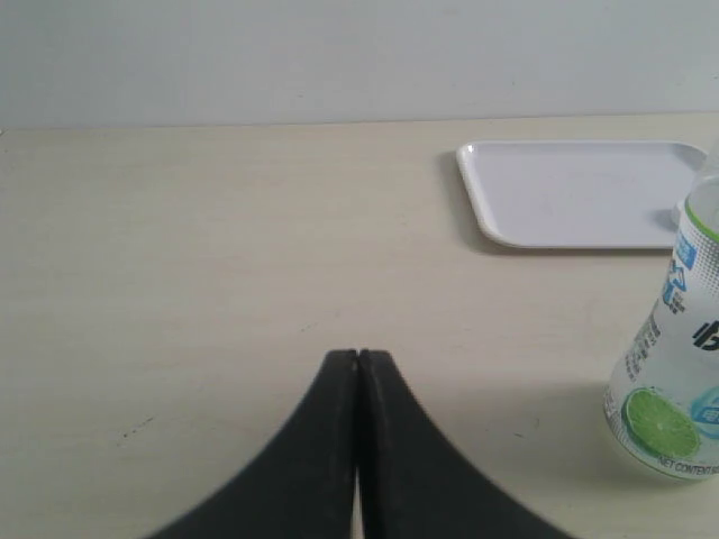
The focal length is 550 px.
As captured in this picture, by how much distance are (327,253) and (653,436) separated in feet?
0.85

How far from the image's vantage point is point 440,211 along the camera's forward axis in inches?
19.81

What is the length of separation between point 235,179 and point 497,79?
327mm

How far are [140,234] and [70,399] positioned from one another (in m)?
0.17

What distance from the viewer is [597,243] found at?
0.46 meters

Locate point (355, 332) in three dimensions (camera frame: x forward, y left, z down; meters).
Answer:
(0.376, 0.001, 0.060)

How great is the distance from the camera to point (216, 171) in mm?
567

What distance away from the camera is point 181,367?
1.155 ft

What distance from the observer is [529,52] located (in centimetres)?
63.3

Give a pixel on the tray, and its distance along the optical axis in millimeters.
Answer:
(539,190), 532 millimeters

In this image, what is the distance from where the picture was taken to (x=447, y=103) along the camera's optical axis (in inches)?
26.15

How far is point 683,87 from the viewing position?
26.42 inches

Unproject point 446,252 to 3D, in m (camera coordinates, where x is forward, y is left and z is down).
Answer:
(0.453, -0.073, 0.006)

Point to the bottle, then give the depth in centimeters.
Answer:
(674, 382), 26.1 centimeters

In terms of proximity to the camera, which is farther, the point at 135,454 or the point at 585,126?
the point at 585,126

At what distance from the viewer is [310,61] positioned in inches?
24.39

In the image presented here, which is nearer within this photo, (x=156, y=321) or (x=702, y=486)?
(x=702, y=486)

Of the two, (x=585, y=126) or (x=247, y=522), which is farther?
(x=585, y=126)

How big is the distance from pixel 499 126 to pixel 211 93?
33.8cm
